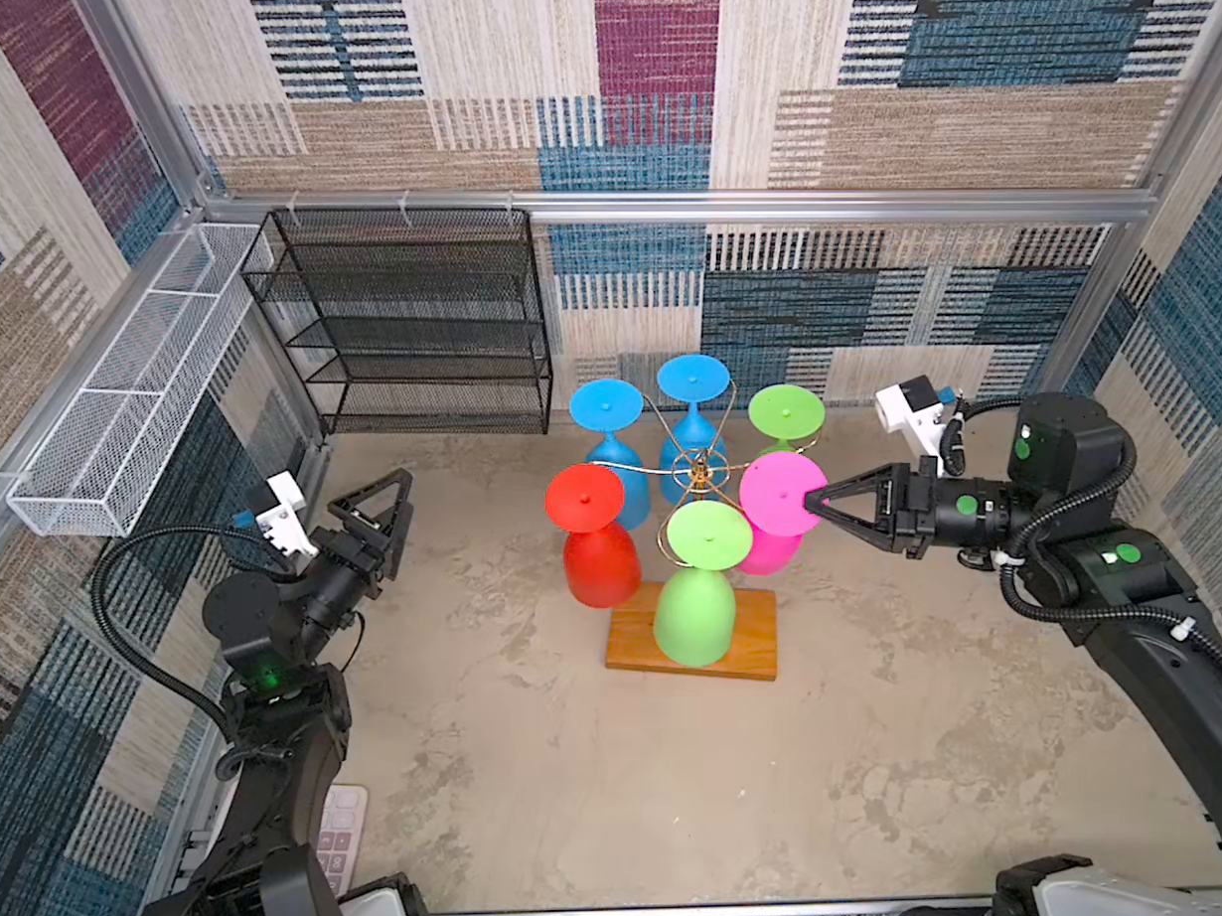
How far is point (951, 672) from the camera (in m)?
0.951
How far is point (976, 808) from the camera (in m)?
0.842
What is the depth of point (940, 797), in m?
0.855
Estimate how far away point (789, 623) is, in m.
0.986
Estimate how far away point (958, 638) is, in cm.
97.3
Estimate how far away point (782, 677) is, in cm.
94.4
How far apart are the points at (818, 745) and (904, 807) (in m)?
0.111
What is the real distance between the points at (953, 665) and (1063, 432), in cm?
51.1
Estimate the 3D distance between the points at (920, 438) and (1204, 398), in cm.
52.1
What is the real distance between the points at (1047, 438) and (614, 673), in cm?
58.8
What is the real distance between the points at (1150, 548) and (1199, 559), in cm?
51.2
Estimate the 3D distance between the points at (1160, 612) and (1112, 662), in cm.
4.6
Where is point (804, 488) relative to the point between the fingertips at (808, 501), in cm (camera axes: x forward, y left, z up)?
0.0, 0.3, 1.1
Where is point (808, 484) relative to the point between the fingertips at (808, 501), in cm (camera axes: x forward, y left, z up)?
0.3, -0.1, 1.4
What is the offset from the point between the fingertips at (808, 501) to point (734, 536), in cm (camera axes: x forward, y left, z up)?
1.6, 6.1, -3.2
